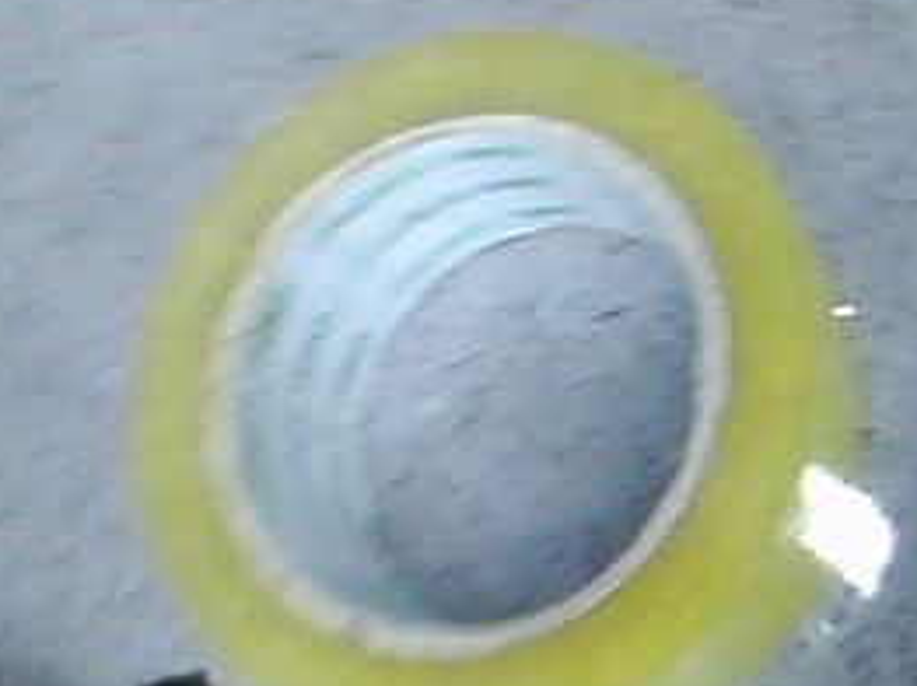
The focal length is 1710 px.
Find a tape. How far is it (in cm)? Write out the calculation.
Location: (467, 141)
Edges: (143, 517), (824, 291)
Apparent size = sqrt((824 - 143)^2 + (517 - 291)^2) = 718 px
True size: about 10.9 cm
Depth = focal length * true size / apparent size = 1710 * 10.9 / 718 = 26.0 cm
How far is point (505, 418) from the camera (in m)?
0.304
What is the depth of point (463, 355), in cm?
30.8
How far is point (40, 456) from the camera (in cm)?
32.3
